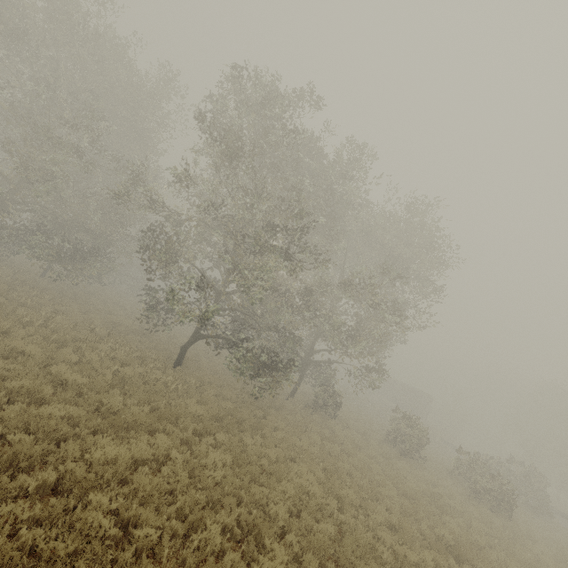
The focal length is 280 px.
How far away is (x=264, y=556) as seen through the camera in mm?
6023

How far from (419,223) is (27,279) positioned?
28.4 metres

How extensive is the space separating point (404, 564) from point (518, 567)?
6796 mm

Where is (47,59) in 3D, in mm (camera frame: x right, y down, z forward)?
(-13924, -13192, 16719)

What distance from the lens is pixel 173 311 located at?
763 inches

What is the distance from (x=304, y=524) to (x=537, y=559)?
40.6ft

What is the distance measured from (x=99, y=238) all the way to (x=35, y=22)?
1298 centimetres

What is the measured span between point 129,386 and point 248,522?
697 cm

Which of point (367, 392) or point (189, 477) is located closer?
point (189, 477)

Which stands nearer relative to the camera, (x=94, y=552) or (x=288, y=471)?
(x=94, y=552)

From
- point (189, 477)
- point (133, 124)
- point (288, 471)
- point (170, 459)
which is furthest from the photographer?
point (133, 124)

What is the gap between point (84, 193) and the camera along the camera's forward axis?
21.4 meters

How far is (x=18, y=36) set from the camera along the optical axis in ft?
47.4

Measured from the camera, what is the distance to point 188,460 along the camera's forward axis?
25.2ft

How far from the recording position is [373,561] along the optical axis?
24.5ft

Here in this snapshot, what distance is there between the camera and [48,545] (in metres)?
4.28

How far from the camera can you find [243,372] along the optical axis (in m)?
15.2

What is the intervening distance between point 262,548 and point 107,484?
375cm

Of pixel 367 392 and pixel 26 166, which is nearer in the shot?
pixel 26 166

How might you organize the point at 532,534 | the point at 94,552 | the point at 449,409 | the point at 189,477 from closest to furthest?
the point at 94,552
the point at 189,477
the point at 532,534
the point at 449,409

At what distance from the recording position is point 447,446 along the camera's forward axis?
111 ft
